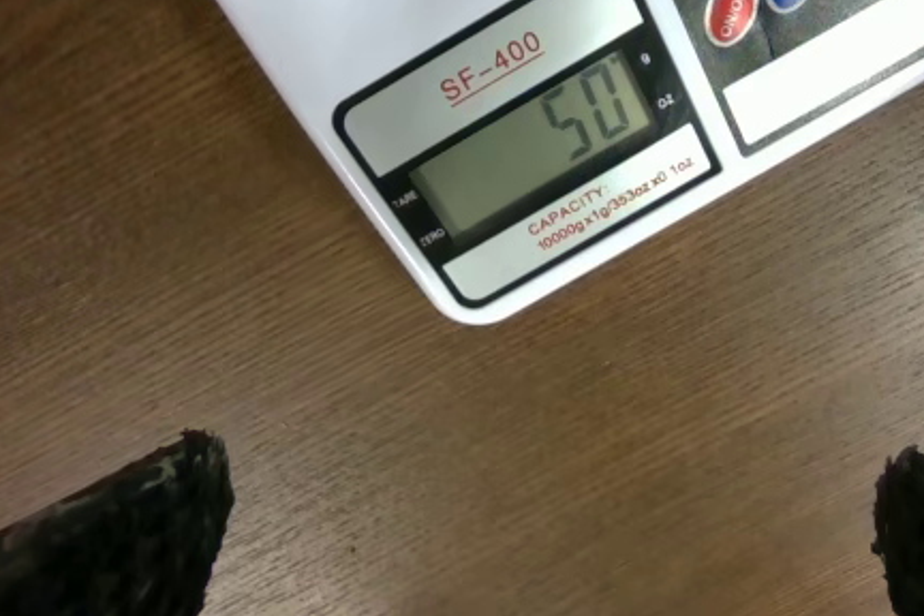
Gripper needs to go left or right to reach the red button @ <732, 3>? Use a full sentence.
Horizontally, the red button @ <732, 3> is offset from the gripper to the right.

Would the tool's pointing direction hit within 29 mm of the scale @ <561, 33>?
Nope.

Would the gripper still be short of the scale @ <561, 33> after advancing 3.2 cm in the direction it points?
Yep.

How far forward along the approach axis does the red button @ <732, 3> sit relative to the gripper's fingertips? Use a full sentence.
Looking down the gripper's axis, the fingertips are behind the red button @ <732, 3> by 8.3 cm.

